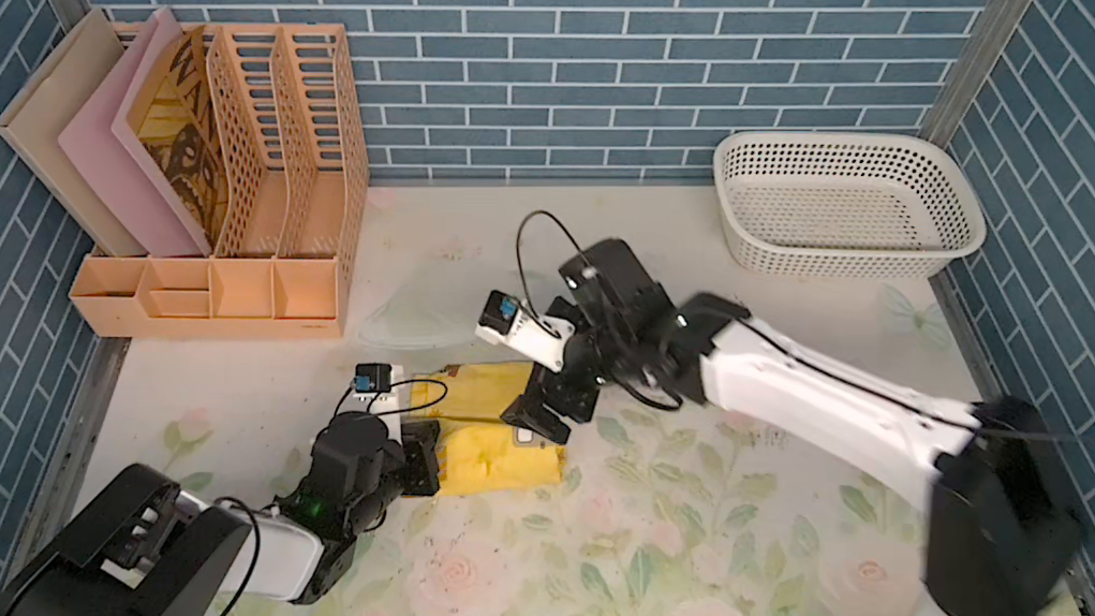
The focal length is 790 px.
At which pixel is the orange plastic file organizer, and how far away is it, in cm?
(290, 252), 108.5 cm
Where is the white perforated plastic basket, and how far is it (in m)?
(809, 201), 1.215 m
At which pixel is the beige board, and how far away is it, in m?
(34, 123), 0.883 m
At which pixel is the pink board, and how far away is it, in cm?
(108, 142), 87.7 cm
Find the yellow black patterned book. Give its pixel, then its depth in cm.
(177, 116), 100.6 cm
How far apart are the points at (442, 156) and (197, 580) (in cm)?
84.4
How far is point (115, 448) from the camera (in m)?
0.960
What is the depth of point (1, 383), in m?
0.879
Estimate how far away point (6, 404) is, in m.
0.893
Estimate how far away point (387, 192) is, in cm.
122.6
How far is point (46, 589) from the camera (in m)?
0.455
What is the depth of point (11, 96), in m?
0.899
